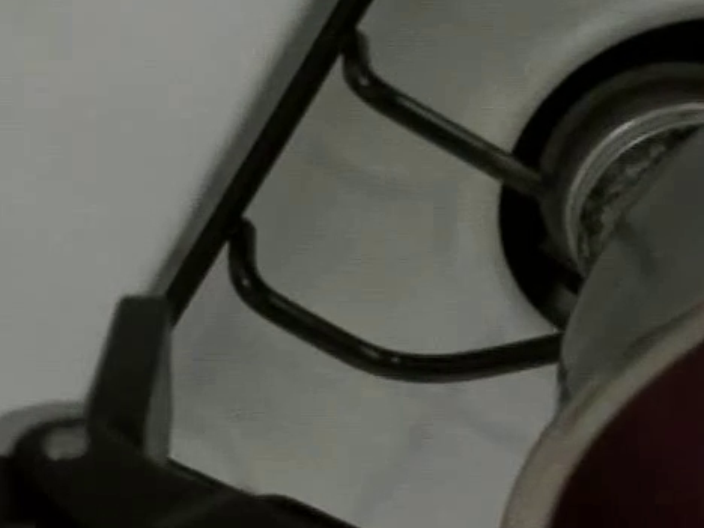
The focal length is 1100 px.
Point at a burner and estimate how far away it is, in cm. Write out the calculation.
Pixel: (625, 109)
Edges: (509, 267), (698, 19)
Size in pixels = √((698 − 509)² + (267 − 19)²) = 312 px
Physical size ≈ 8.2 cm
Depth = focal length × physical size / size in pixels = 1100 × 8.2 / 312 = 28.9 cm
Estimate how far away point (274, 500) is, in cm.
29.9
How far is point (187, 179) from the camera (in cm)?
28.2
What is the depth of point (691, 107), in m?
0.28
